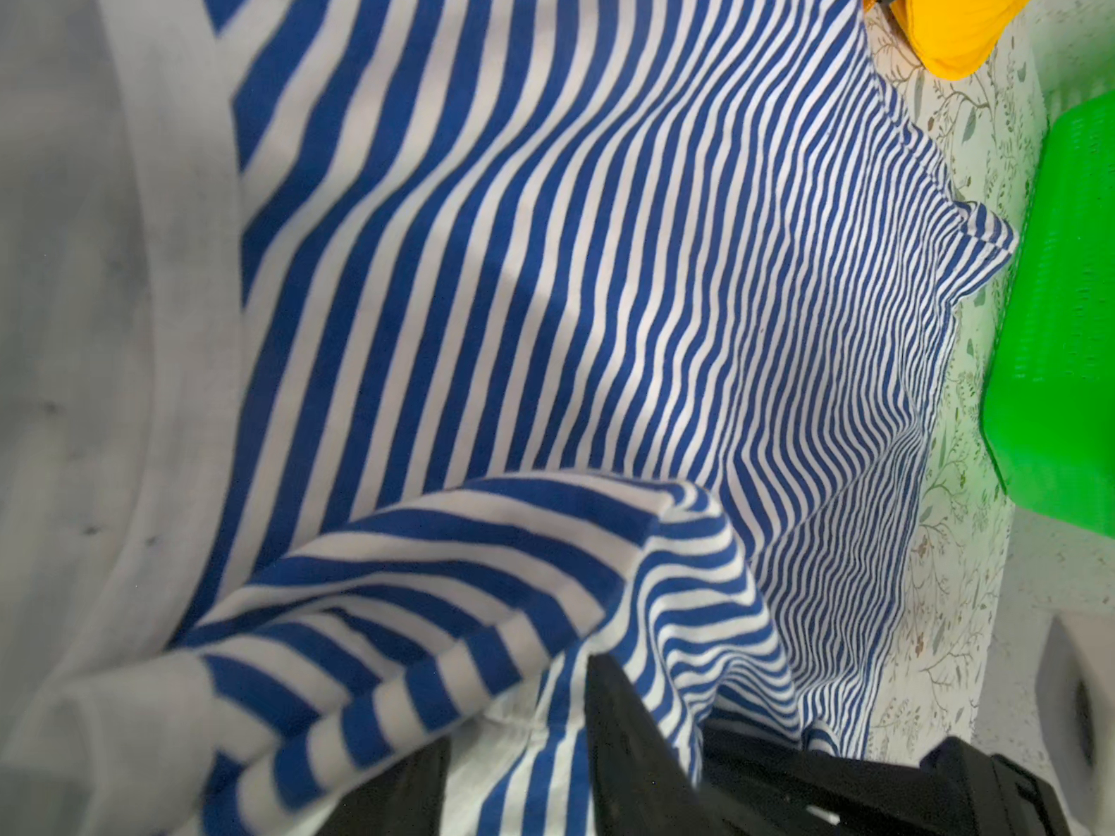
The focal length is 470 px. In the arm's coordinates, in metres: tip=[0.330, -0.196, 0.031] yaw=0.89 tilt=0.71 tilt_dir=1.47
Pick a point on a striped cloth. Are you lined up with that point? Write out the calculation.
Striped cloth: at (613, 244)
Spot straight below the gripper: (480, 627)
Offset right in the picture ≈ 0.041 m
Offset up in the picture ≈ 0.089 m
Picture right, in the arm's axes = (cos(yaw), sin(yaw)) = (cos(0.89), sin(0.89)) = (0.629, 0.777)
Picture up, in the arm's axes = (-sin(yaw), cos(yaw)) = (-0.777, 0.629)
Move = offset right * picture right + offset up * picture up = 0.041 * (0.629, 0.777) + 0.089 * (-0.777, 0.629) = (-0.043, 0.088) m
Goal = tip + move = (0.330, -0.196) + (-0.043, 0.088) = (0.287, -0.108) m
Length of the move = sqrt((-0.043)^2 + 0.088^2) = 0.098 m
Lined up (within 0.02 m)? 0.098 >= 0.02, so no
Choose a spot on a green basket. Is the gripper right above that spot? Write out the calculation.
Green basket: at (1097, 361)
Spot straight below the gripper: (480, 627)
Offset right in the picture ≈ 0.439 m
Offset up in the picture ≈ 0.056 m
Picture right, in the arm's axes = (cos(yaw), sin(yaw)) = (cos(0.89), sin(0.89)) = (0.629, 0.777)
Picture up, in the arm's axes = (-sin(yaw), cos(yaw)) = (-0.777, 0.629)
Move = offset right * picture right + offset up * picture up = 0.439 * (0.629, 0.777) + 0.056 * (-0.777, 0.629) = (0.233, 0.376) m
Goal = tip + move = (0.330, -0.196) + (0.233, 0.376) = (0.563, 0.180) m
Length of the move = sqrt(0.233^2 + 0.376^2) = 0.442 m
Lined up (within 0.02 m)? 0.442 >= 0.02, so no
